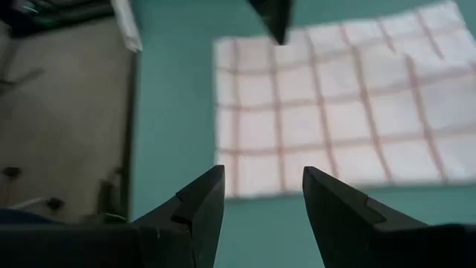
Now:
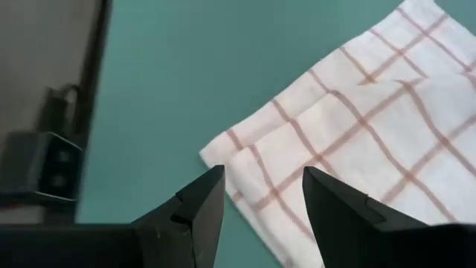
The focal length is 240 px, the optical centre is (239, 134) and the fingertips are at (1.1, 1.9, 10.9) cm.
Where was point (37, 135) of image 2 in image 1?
[96, 215]
